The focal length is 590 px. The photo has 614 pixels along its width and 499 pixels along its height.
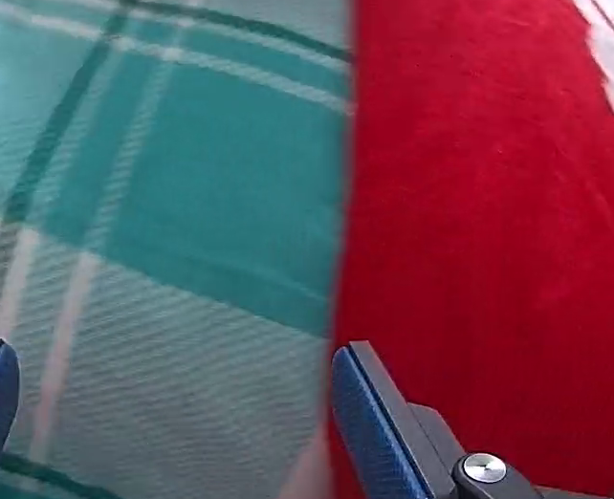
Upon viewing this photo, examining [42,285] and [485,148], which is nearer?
[42,285]

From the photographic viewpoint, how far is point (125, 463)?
0.473 ft

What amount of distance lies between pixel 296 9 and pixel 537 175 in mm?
102

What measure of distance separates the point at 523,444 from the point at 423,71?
12.3 cm

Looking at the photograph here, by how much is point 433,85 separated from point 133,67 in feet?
0.326

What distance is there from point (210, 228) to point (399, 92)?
79 mm

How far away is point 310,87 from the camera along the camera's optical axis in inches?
7.11

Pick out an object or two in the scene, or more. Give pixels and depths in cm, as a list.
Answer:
- red sweater (559, 175): 19.1 cm

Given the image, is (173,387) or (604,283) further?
(604,283)

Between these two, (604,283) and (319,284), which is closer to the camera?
(319,284)

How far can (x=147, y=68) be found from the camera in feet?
0.552

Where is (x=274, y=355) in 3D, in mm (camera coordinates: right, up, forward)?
(-8, -27, 149)

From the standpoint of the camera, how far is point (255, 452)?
0.148 m

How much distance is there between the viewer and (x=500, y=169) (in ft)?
0.602

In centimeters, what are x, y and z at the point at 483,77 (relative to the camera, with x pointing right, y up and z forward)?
(6.6, 6.0, 20.2)

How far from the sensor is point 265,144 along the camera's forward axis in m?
0.167

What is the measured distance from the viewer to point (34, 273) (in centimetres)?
13.5

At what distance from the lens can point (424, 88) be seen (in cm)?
19.0
